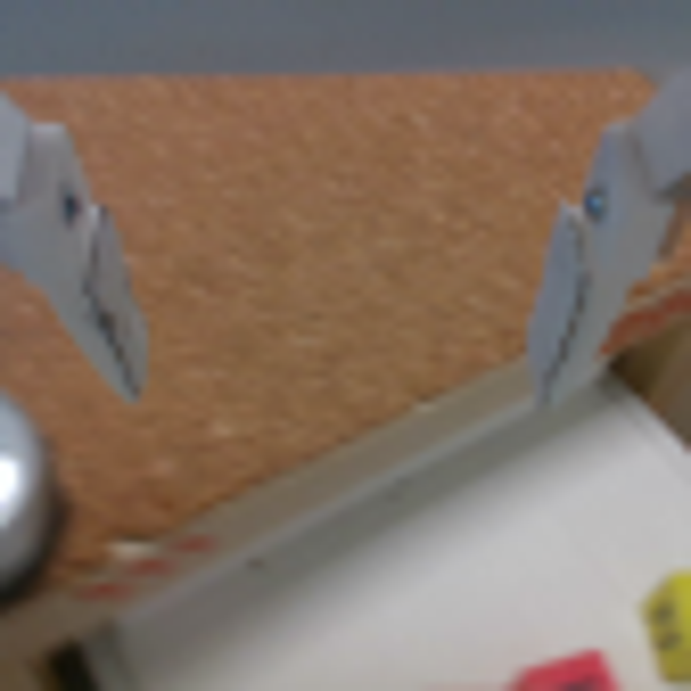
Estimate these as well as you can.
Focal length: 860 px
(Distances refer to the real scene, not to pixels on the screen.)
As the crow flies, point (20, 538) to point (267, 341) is 11 cm.
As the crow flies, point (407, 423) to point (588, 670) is 12 cm.
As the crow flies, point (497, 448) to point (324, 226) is 15 cm.
